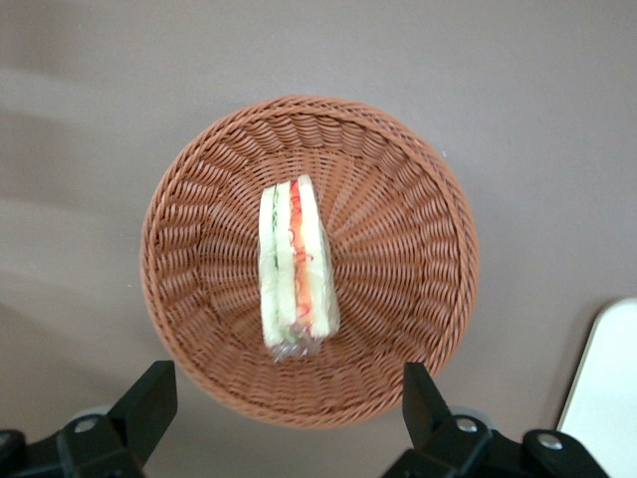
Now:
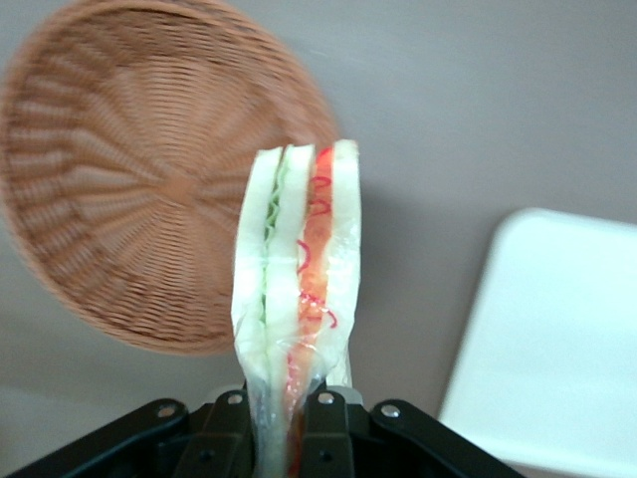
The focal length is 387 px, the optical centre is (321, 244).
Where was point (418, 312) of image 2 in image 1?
[515, 388]
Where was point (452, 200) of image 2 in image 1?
[552, 286]
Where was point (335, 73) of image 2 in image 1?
[457, 171]
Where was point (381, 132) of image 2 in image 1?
[493, 224]
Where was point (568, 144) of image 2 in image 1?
out of view
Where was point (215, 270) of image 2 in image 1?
[328, 341]
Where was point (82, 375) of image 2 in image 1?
[169, 442]
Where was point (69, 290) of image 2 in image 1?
[193, 357]
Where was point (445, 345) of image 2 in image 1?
[539, 422]
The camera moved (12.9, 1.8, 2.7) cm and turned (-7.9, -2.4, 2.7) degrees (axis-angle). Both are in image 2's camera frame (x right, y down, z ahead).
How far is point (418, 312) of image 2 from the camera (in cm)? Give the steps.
In image 1: (515, 388)
Lens distortion: small
Corrected for the turn = (515, 388) rotated by (7.9, 2.4, -2.7) degrees = (533, 323)
Disparity in x = 533 - 418 = 115 px
Pixels from centre = 533 - 321 = 212 px
Depth = (focal length · move right - pixels from centre · move ahead) / disparity = (387 · 12.9 - 212 · 2.7) / 115 = (4992.3 - 572.4) / 115 = 4419.9 / 115 = 38.4 cm
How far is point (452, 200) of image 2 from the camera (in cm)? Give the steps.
In image 1: (552, 286)
Lens distortion: small
Corrected for the turn = (552, 286) rotated by (7.9, 2.4, -2.7) degrees = (574, 221)
Disparity in x = 574 - 452 = 122 px
Pixels from centre = 574 - 321 = 253 px
Depth = (focal length · move right - pixels from centre · move ahead) / disparity = (387 · 12.9 - 253 · 2.7) / 122 = (4992.3 - 683.1) / 122 = 4309.2 / 122 = 35.3 cm
